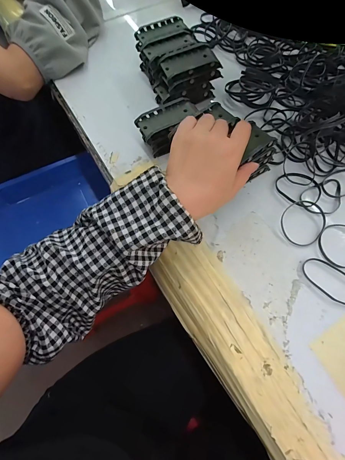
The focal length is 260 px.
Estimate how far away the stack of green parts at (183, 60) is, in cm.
44.1
